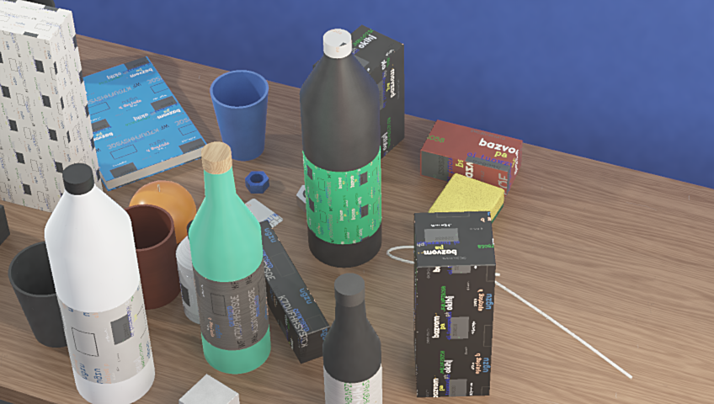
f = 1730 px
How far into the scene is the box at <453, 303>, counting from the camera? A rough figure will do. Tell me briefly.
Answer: It's about 6 ft away.
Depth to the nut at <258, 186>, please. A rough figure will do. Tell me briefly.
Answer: Its depth is about 7 ft.
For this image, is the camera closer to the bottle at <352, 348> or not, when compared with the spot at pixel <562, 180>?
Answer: Yes.
